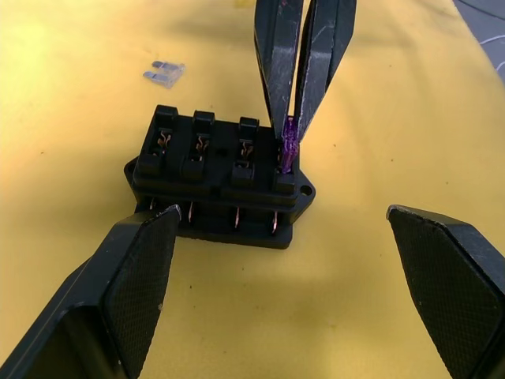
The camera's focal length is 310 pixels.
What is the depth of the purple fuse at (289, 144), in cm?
11.6
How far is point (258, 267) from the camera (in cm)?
12.9
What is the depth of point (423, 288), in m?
0.082
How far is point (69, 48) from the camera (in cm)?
18.2
